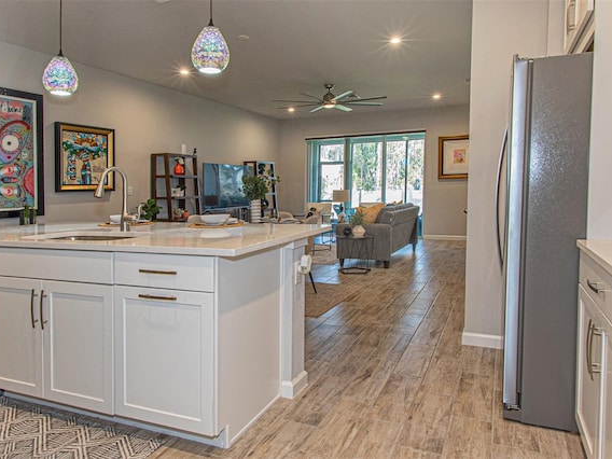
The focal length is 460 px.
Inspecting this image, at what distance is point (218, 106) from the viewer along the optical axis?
893 centimetres

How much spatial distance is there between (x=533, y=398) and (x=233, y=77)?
6.03 m

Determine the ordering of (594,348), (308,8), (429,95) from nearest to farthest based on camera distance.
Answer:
(594,348)
(308,8)
(429,95)

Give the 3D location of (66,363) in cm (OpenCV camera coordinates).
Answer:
(-115, 64, 223)

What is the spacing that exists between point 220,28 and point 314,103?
3052mm

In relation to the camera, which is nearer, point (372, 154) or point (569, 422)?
point (569, 422)

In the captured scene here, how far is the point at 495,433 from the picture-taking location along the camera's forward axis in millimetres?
2103

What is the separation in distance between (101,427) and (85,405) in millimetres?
137

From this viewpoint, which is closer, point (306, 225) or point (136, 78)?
point (306, 225)

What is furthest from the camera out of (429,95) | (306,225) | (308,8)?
(429,95)

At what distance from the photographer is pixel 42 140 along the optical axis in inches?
219

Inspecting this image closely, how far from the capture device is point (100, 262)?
82.7 inches

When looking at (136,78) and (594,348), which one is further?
(136,78)

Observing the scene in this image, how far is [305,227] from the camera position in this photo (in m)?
2.74

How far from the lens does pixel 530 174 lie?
2.13 metres

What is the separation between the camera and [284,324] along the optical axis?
2480 millimetres

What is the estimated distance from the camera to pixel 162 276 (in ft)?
6.49

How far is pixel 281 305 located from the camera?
8.08 ft

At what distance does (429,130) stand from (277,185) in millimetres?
3876

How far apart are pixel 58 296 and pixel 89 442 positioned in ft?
2.24

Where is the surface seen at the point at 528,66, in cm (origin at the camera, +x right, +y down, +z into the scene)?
(105, -77, 212)

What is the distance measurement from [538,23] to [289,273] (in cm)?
241

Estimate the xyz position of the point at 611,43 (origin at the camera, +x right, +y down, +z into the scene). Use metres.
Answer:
(1.36, -0.83, 2.00)
